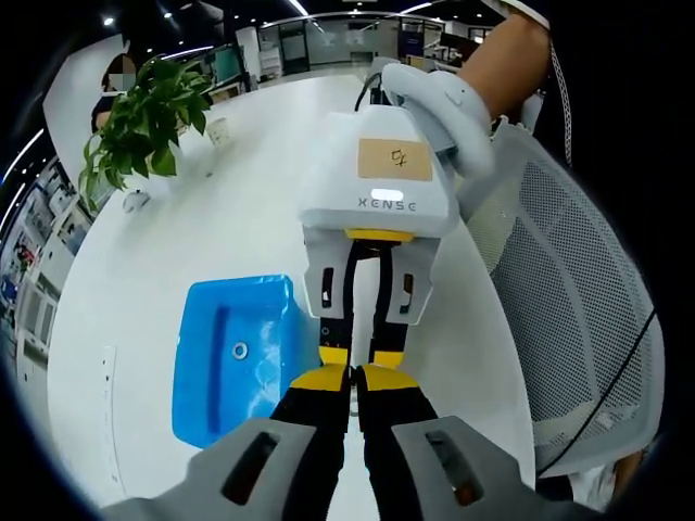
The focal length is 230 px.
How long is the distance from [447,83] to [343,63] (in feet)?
21.311

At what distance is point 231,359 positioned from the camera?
8.13 inches

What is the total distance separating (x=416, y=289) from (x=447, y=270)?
5.53 inches

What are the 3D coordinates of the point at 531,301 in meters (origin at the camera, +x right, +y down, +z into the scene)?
(0.243, 0.054, 0.237)

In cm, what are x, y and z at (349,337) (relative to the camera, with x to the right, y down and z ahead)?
(-0.2, 5.2, 15.0)

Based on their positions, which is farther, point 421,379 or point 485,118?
point 421,379

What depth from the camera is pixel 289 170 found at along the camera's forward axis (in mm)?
409

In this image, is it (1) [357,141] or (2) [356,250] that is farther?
(2) [356,250]

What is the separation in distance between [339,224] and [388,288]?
0.080 m

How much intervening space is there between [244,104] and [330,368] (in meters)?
1.246

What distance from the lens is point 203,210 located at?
36.3 centimetres

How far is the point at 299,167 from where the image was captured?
41.3cm

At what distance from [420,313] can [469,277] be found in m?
0.147

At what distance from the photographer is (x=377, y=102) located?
0.334 ft

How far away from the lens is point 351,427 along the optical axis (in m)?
0.169

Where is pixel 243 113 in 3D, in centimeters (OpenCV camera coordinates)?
(-46.0, -62.8, 74.8)

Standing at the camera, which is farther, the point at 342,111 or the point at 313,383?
the point at 342,111

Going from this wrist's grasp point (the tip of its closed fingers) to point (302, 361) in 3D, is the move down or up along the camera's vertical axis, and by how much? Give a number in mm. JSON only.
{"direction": "down", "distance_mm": 42}

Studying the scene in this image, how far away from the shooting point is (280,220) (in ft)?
1.070

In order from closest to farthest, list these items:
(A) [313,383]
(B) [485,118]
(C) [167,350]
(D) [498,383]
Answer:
(B) [485,118], (A) [313,383], (D) [498,383], (C) [167,350]

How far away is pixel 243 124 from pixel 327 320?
807 mm

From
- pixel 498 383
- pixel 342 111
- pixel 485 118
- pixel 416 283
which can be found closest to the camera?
pixel 485 118

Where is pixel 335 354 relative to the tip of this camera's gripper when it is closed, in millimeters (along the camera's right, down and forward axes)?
(-15, 7, 35)

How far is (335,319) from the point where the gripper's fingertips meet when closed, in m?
0.042

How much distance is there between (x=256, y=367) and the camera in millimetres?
203

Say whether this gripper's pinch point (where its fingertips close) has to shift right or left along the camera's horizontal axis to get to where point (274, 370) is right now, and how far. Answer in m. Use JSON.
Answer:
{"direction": "left", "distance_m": 0.081}

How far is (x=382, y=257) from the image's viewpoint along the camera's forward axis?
15.2cm
